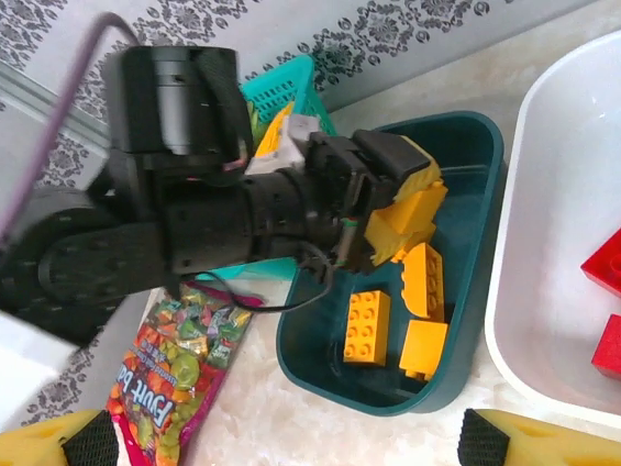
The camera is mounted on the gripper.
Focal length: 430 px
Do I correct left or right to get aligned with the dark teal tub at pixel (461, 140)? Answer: right
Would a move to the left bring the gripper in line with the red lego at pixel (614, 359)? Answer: no
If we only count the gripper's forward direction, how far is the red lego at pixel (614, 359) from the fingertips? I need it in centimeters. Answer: 12.3 cm
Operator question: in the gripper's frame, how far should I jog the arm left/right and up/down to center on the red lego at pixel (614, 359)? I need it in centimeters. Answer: right by 18.3 cm / down by 7.7 cm
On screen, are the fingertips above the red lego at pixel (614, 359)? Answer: no
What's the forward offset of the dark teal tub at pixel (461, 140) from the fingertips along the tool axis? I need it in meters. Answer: 0.304 m
